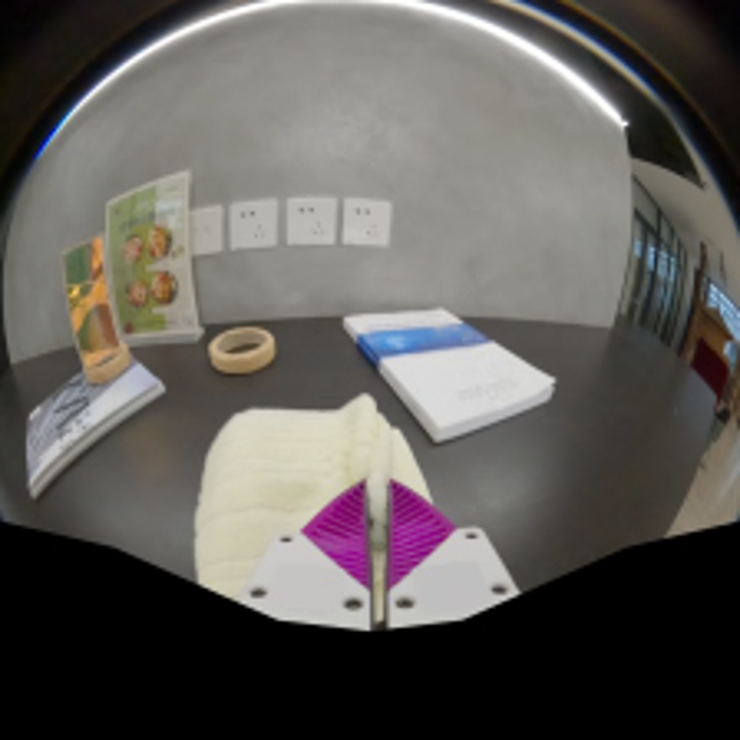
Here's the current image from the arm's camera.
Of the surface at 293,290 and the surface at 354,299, the surface at 293,290 is higher.
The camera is 8 in above the table.
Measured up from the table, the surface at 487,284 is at 3 in.
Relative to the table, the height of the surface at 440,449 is 0 in.
